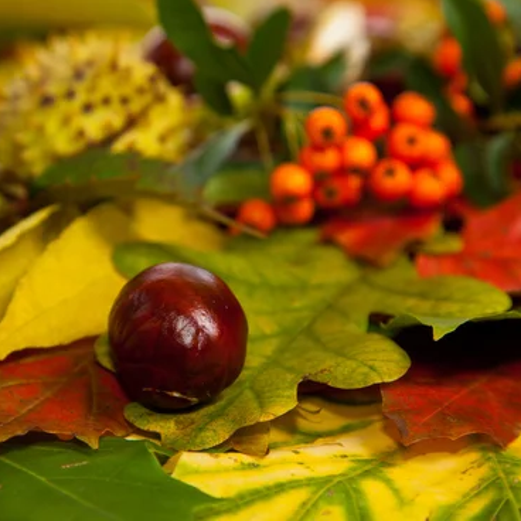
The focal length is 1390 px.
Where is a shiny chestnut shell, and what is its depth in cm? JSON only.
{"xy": [177, 336], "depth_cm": 28.2}
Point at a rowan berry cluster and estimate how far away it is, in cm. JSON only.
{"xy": [361, 162], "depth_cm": 34.1}
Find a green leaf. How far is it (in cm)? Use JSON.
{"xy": [305, 324], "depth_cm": 31.6}
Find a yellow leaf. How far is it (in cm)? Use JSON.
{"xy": [78, 279], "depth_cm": 31.8}
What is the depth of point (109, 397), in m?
0.295
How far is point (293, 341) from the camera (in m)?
0.309
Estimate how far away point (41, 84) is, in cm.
36.6
